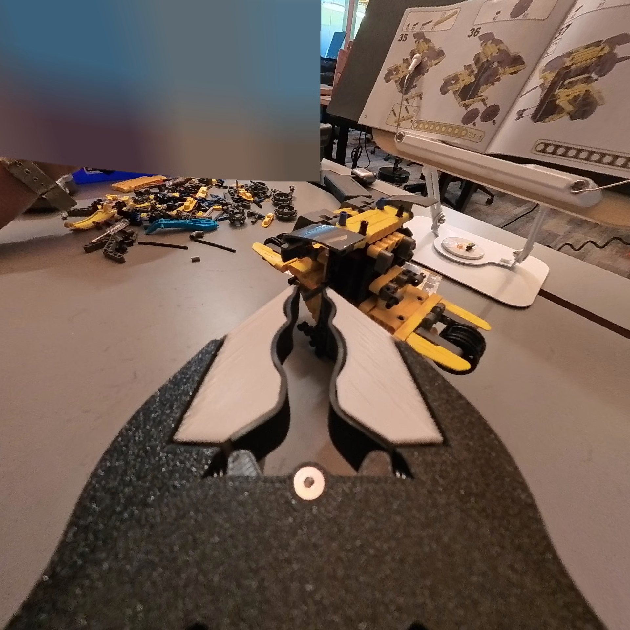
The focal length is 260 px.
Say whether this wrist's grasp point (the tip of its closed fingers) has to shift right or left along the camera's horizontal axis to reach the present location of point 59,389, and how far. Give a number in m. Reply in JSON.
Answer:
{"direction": "left", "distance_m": 0.193}

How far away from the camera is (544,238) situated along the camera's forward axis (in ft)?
7.549

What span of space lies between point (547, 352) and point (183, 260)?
1.405 feet

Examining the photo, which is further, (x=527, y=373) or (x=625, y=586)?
(x=527, y=373)

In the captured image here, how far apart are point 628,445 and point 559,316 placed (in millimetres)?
159

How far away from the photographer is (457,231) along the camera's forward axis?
0.467m

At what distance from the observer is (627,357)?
0.916ft

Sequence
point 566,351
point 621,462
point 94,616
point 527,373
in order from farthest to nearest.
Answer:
point 566,351 > point 527,373 > point 621,462 > point 94,616

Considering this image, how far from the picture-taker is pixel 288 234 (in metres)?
0.151

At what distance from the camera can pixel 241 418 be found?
68 mm

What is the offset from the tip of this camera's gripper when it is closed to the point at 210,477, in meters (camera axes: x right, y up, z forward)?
(-0.023, -0.050, -0.095)

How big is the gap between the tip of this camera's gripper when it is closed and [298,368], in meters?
0.103

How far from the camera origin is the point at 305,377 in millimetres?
228

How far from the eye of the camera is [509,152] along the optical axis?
0.835 ft

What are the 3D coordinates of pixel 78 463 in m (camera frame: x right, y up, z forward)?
(-0.149, -0.094, 0.167)

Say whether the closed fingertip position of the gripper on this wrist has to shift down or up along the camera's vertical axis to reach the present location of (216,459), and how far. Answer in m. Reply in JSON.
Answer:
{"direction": "down", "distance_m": 0.047}

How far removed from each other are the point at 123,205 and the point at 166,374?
0.350m

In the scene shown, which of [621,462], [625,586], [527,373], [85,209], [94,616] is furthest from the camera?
[85,209]

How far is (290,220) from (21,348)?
1.183 feet

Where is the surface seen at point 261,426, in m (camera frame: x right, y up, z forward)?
(-0.013, -0.028, 0.067)

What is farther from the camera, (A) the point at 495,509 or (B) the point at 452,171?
(B) the point at 452,171

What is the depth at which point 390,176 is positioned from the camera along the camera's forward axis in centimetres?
305.7

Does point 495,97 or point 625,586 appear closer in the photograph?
point 625,586

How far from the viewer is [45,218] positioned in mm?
380

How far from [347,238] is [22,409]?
25.5 cm

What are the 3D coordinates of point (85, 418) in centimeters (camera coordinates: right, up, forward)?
(-16.2, -7.3, 18.7)

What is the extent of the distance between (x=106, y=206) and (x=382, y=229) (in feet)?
1.407
